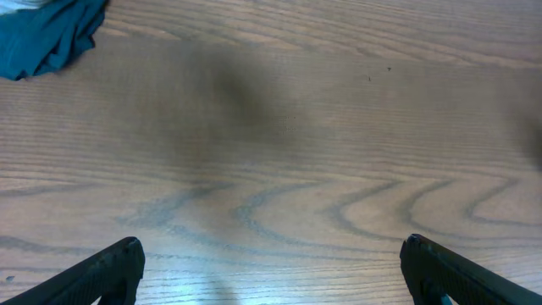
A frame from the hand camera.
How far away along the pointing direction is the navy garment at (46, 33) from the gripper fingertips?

Approx. 23.8 centimeters.

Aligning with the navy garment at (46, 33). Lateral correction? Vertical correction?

Left: 23.6 centimeters, then up: 5.9 centimeters.

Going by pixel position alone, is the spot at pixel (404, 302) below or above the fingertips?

Below.

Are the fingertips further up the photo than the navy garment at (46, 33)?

No.

